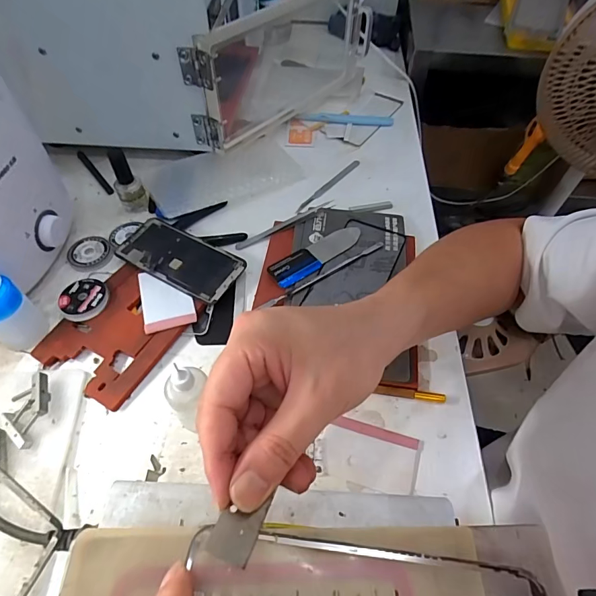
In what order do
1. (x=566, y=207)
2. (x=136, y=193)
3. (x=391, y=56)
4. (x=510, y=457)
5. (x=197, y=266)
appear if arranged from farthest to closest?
(x=566, y=207) > (x=391, y=56) > (x=136, y=193) > (x=197, y=266) > (x=510, y=457)

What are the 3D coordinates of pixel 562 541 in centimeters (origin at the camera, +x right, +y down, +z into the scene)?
(15.9, 14.7, 24.5)

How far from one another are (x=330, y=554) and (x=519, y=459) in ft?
0.691

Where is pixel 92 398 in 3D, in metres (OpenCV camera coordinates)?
(-0.186, 0.091, 0.368)

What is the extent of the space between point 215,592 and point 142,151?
537 mm

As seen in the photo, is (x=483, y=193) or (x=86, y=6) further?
(x=483, y=193)

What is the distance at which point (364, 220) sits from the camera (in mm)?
491

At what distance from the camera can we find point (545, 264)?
1.052ft

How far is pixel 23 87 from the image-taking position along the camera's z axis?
489 millimetres

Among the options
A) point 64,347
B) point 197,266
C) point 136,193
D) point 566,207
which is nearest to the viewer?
point 64,347

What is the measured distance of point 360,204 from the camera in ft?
1.675

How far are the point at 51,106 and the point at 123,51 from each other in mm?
133

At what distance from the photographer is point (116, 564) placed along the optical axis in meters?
0.169

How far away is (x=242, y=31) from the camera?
0.445 m

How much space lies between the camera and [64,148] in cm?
55.8

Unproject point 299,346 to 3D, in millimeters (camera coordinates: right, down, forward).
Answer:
(0, 24, 198)

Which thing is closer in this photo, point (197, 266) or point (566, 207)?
point (197, 266)

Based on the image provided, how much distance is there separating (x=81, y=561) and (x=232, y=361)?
10.2 cm

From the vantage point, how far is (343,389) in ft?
0.649

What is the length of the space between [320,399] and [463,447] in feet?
0.715

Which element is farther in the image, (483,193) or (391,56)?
(483,193)

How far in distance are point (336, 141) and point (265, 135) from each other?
0.104 meters

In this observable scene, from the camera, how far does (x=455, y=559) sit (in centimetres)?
16.7
